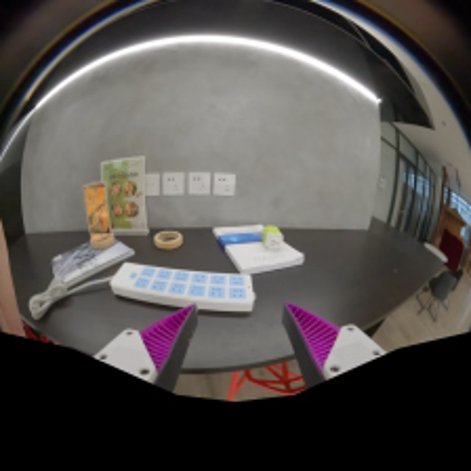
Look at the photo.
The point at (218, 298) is 3 centimetres above the table.
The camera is 29 centimetres above the table.
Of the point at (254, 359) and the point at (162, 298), the point at (254, 359) is lower.
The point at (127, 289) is 3 centimetres above the table.
